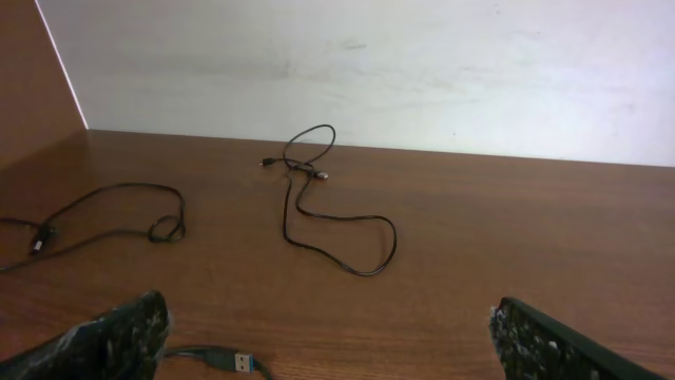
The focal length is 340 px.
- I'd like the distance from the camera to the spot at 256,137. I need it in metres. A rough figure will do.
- 0.64 m
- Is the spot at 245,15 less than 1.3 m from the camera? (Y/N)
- Y
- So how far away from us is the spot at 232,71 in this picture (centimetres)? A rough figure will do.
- 59 cm
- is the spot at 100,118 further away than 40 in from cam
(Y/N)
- N
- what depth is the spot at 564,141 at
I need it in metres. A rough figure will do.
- 0.59 m
